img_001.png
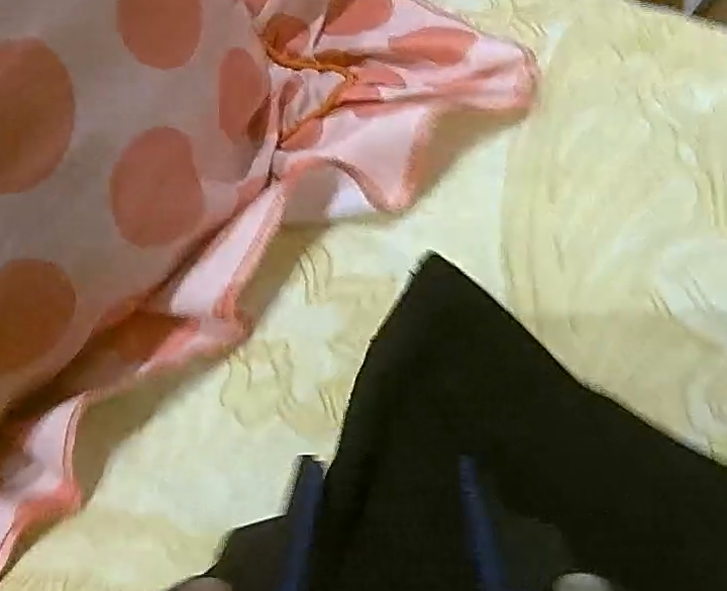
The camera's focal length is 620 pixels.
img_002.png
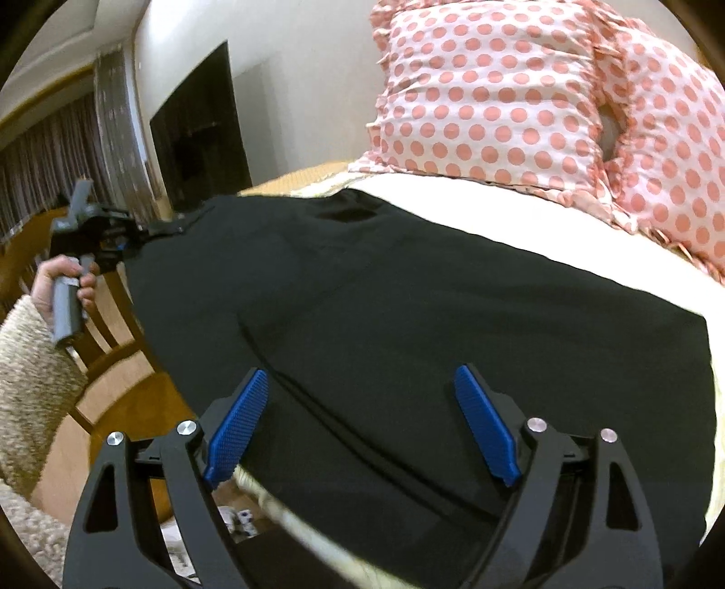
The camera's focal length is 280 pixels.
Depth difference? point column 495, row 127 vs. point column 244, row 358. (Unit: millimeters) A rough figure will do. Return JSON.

{"answer_mm": 199}

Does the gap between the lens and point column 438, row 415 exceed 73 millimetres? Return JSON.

{"answer": true}

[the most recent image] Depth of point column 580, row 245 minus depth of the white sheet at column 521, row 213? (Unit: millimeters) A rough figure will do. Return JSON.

{"answer_mm": -70}

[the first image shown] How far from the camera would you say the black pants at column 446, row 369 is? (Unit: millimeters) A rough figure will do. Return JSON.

{"answer_mm": 124}

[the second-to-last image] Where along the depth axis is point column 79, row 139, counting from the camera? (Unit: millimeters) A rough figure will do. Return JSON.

{"answer_mm": 109}

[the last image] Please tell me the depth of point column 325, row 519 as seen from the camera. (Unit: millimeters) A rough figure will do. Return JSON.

{"answer_mm": 78}

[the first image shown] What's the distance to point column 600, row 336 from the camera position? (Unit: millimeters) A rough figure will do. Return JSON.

{"answer_mm": 122}

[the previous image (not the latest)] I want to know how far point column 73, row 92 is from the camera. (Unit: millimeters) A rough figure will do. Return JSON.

{"answer_mm": 105}

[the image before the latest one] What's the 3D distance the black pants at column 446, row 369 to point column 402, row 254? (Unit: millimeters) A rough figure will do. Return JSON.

{"answer_mm": 30}

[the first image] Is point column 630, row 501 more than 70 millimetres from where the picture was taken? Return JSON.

{"answer": true}

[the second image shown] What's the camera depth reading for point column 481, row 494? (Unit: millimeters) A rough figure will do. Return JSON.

{"answer_mm": 79}

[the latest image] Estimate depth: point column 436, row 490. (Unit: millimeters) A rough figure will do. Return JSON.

{"answer_mm": 84}

